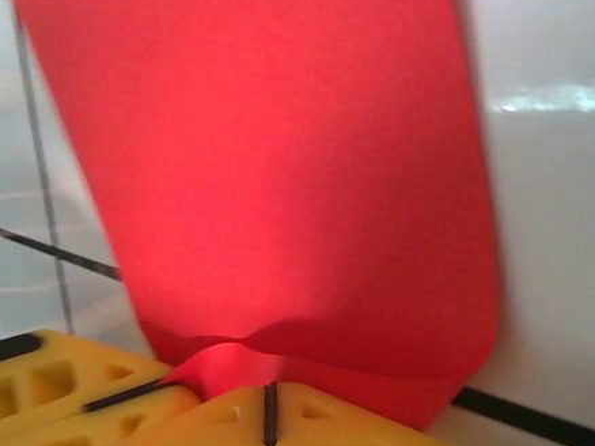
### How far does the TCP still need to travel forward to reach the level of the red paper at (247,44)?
For the fingertips to be even with the red paper at (247,44), the arm must advance 27 mm.

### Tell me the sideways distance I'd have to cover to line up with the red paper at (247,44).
The arm's lateral step to align the jaws with the red paper at (247,44) is 4 mm to the left.

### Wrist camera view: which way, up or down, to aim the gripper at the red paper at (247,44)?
The gripper, to aim squarely at the red paper at (247,44), must move in the image up.

